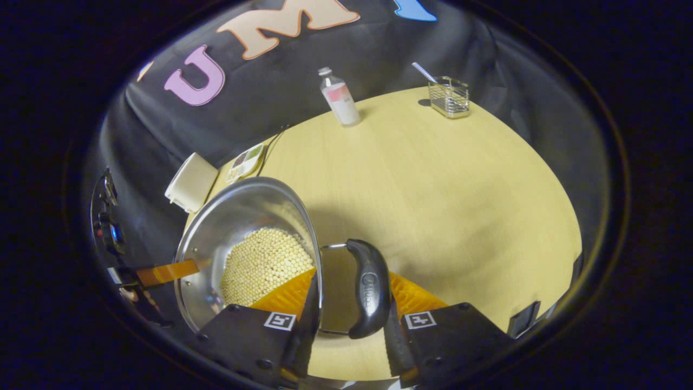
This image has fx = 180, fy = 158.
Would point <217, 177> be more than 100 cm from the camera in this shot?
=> no
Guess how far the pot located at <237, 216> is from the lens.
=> 22.8 cm
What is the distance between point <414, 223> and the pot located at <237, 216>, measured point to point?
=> 26.3 cm
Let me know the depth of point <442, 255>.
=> 19.1 cm
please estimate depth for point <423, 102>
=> 40.1 cm
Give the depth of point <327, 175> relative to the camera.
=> 35.4 cm
